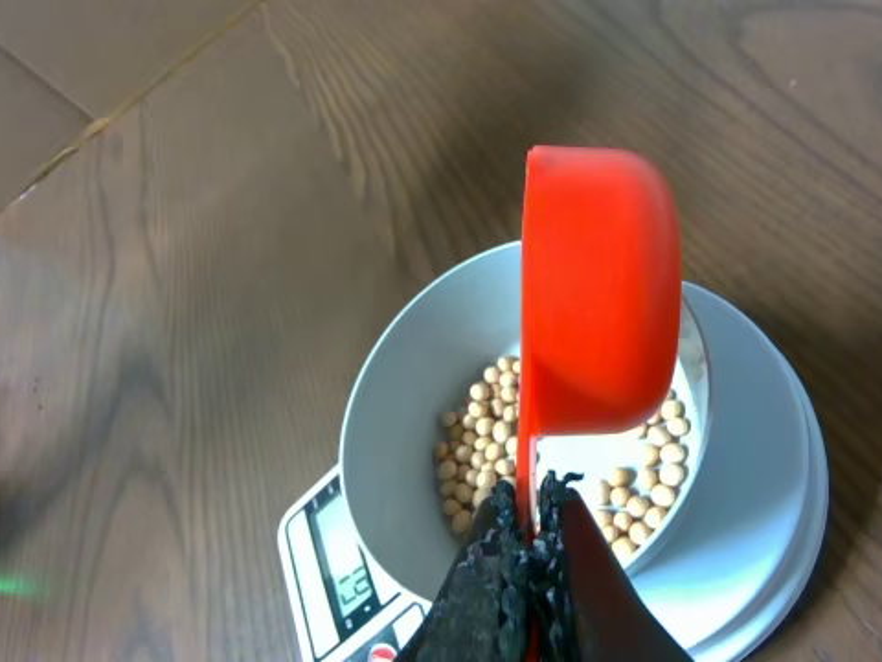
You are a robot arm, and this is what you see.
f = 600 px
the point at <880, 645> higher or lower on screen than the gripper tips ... lower
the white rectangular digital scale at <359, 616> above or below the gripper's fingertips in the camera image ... below
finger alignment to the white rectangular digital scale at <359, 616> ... 6.2 centimetres to the left / 13.2 centimetres down
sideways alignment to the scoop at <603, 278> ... 1.6 centimetres to the right
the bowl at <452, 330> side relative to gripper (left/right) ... left
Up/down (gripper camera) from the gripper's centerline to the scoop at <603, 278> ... up
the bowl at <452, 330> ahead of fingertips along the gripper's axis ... 13.1 centimetres
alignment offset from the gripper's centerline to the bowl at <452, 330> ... 2.4 centimetres to the left / 2.2 centimetres down
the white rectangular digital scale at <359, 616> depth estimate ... 23.6 centimetres
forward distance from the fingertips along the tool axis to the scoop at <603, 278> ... 2.8 centimetres
